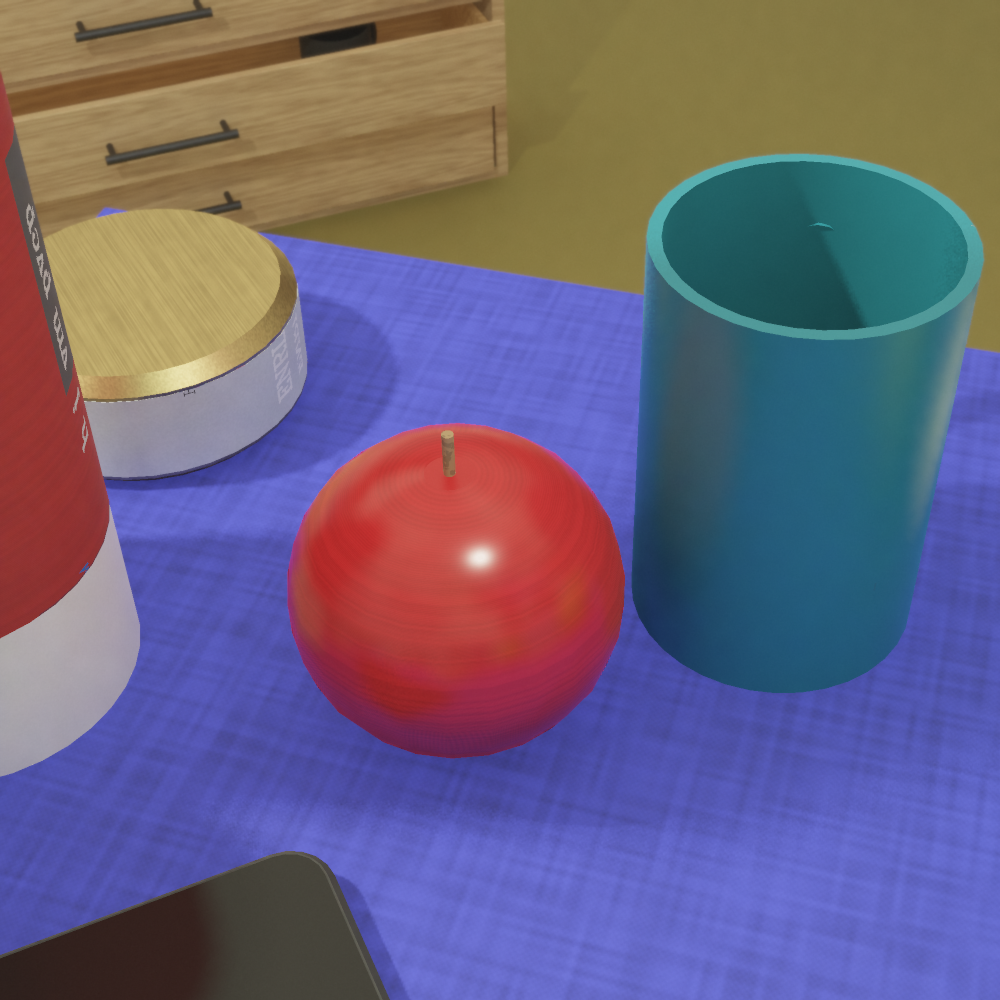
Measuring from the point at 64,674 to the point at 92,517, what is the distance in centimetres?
3.5

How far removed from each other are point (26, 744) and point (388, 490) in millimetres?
102

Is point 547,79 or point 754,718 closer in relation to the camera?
point 754,718

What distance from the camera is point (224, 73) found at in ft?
6.65

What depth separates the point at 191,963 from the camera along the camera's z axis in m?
0.31

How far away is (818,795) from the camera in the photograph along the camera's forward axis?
0.35 m

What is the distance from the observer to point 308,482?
0.43 meters

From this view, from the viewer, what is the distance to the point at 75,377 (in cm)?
33.6

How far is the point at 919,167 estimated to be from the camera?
2097 mm

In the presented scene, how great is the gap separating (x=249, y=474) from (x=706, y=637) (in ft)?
0.44

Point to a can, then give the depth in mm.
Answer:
[178, 337], 416 mm

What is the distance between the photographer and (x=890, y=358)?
0.31 m

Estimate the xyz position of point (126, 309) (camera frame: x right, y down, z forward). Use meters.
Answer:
(-0.098, -0.050, 0.426)

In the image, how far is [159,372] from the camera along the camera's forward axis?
0.41 metres

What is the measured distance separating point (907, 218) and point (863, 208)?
0.035 feet

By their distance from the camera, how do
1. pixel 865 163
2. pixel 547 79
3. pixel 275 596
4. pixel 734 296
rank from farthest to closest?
pixel 547 79 > pixel 275 596 > pixel 734 296 > pixel 865 163

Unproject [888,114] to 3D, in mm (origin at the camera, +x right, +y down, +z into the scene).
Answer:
(525, -521, 2199)

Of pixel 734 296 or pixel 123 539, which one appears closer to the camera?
pixel 734 296
